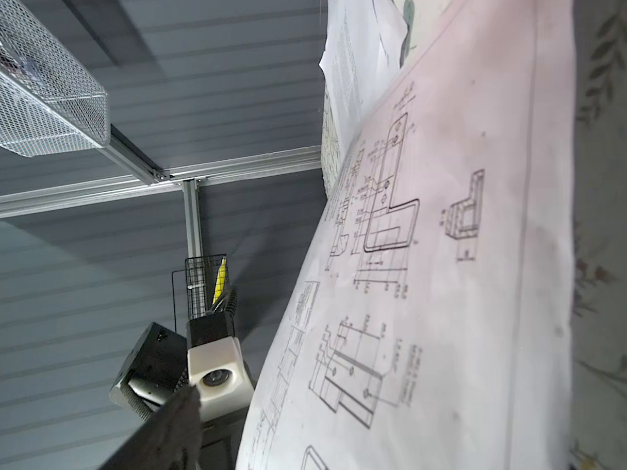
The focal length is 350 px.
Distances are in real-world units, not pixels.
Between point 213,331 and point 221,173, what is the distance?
2.500ft

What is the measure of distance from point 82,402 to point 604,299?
1080 millimetres

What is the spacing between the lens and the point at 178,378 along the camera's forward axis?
33.6 centimetres

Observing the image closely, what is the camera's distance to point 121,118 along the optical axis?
2.280ft

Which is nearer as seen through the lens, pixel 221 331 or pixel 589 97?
pixel 589 97

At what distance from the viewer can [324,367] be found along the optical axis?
144mm

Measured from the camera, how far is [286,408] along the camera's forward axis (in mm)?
164

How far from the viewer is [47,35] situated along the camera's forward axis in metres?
0.429

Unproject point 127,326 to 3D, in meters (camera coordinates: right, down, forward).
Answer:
(-0.460, 0.210, 0.924)

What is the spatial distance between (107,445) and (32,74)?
812mm

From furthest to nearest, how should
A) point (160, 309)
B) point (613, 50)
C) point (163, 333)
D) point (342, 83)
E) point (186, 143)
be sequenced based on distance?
point (160, 309)
point (186, 143)
point (342, 83)
point (163, 333)
point (613, 50)

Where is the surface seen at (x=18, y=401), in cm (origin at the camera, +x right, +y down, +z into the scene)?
(-68.9, 36.3, 89.8)

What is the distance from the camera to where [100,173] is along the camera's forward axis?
2.988 ft

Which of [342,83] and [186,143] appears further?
[186,143]

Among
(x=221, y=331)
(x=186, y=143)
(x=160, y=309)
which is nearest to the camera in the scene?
(x=221, y=331)

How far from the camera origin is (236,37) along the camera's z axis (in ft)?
1.757

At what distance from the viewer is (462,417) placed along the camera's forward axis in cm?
7.8

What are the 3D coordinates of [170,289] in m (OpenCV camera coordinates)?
(-0.363, 0.127, 0.936)

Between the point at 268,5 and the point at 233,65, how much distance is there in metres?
0.136

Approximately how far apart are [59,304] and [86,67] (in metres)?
0.624

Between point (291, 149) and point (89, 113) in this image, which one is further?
point (291, 149)

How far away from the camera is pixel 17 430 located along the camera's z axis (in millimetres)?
888

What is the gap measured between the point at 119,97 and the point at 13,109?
197 mm
